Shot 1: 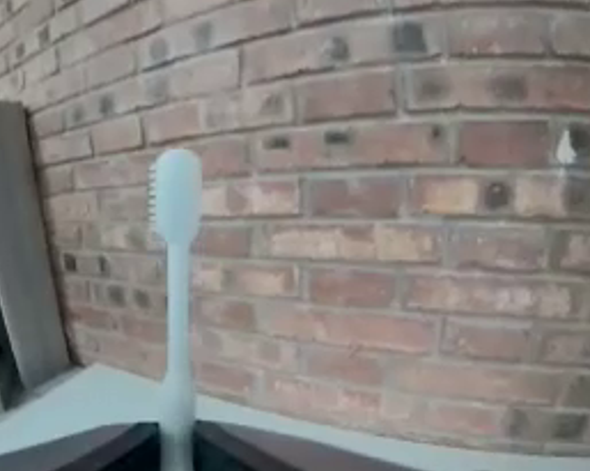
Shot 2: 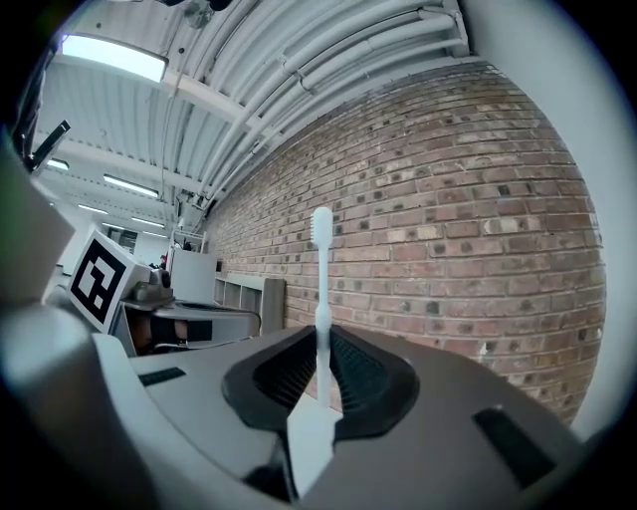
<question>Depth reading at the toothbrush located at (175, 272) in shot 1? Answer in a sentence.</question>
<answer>The toothbrush located at (175, 272) in shot 1 sits 10.4 centimeters from the camera.</answer>
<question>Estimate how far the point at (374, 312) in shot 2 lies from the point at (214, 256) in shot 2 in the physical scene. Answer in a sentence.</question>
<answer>The distance separating the point at (214, 256) in shot 2 and the point at (374, 312) in shot 2 is roughly 176.0 centimeters.</answer>
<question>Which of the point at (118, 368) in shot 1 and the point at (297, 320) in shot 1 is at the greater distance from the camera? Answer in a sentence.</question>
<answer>Between the point at (118, 368) in shot 1 and the point at (297, 320) in shot 1, the object deeper in the scene is the point at (118, 368) in shot 1.</answer>
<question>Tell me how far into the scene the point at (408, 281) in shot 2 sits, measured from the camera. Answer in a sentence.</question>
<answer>The z-distance from the camera to the point at (408, 281) in shot 2 is 44.2 centimeters.</answer>
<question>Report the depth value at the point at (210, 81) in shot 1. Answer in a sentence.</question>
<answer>The point at (210, 81) in shot 1 lies at roughly 45.3 centimeters from the camera.</answer>
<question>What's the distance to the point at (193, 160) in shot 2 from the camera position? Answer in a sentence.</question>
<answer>Looking through the camera, the point at (193, 160) in shot 2 is about 174.5 centimeters away.</answer>
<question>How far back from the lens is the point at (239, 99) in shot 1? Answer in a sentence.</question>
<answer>The point at (239, 99) in shot 1 has a depth from the camera of 44.8 centimeters.</answer>
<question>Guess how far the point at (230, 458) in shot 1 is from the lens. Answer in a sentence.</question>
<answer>The estimated depth of the point at (230, 458) in shot 1 from the camera is 8.3 centimeters.</answer>
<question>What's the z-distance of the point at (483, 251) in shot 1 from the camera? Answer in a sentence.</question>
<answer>The distance from the camera to the point at (483, 251) in shot 1 is 41.6 centimeters.</answer>
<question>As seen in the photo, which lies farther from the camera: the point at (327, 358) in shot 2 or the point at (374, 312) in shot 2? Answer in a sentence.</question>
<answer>Measured from the camera, the farther of the point at (327, 358) in shot 2 and the point at (374, 312) in shot 2 is the point at (374, 312) in shot 2.</answer>
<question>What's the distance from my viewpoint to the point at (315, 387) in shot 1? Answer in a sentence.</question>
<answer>The point at (315, 387) in shot 1 sits 50.7 centimeters from the camera.</answer>
